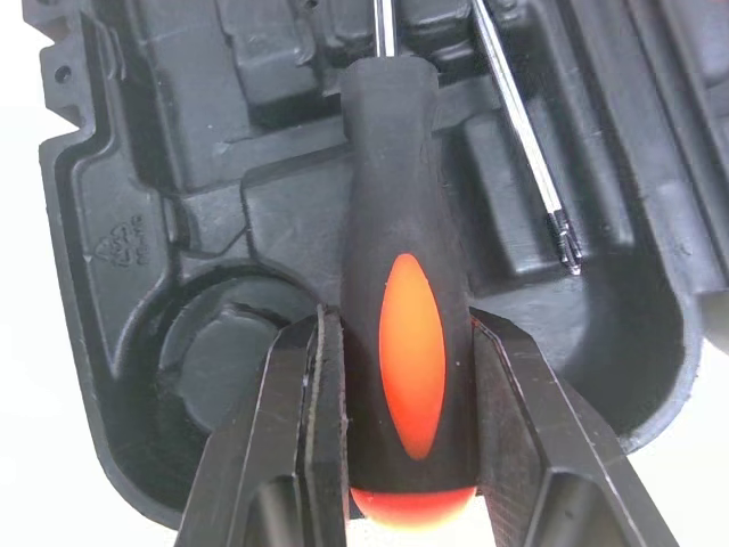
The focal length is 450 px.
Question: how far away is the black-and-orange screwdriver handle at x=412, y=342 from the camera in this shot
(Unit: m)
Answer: 0.078 m

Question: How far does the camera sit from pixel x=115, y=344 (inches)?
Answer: 4.6 in

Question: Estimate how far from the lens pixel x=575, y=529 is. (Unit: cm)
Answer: 5.6 cm

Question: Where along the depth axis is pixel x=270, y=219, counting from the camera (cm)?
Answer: 11.5 cm

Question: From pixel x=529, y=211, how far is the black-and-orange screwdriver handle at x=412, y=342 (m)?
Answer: 0.054 m

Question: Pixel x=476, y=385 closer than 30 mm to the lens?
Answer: no

